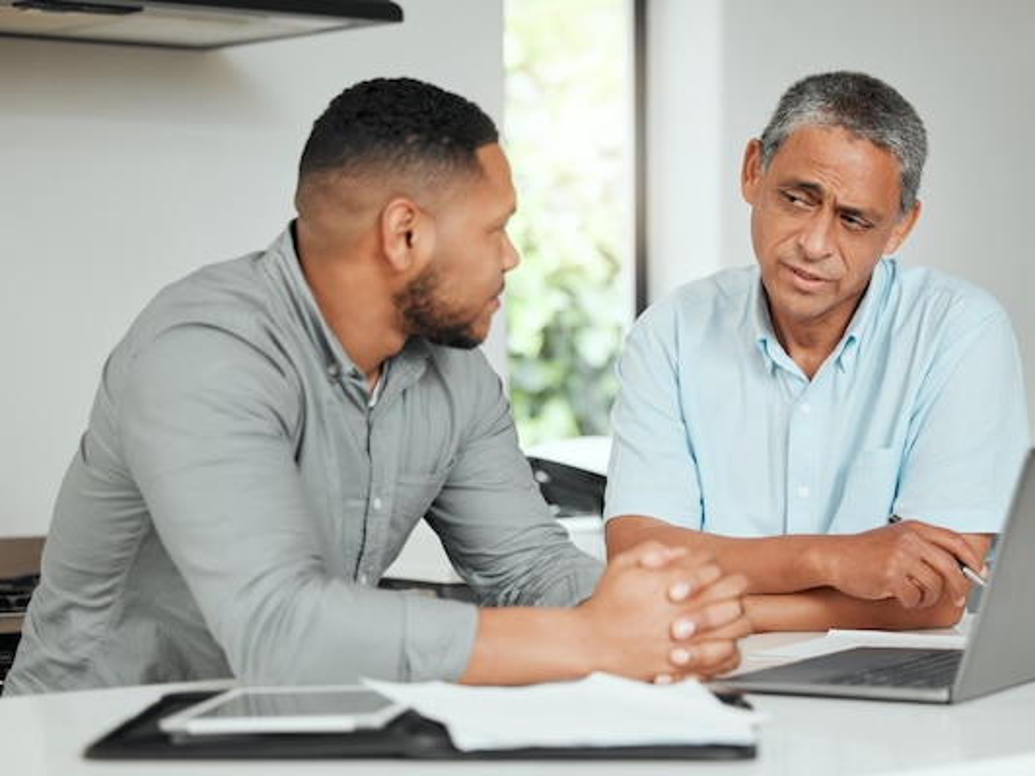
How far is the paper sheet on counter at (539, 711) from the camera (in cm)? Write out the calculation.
Edge pixels: (364, 681), (760, 720)
True size ≈ 29.1 cm
Apparent size = √((760 − 364)² + (720 − 681)²) = 398 px
Focal length ≈ 2820 px
Distance = focal length × true size / apparent size = 2820 × 29.1 / 398 = 206.2 cm
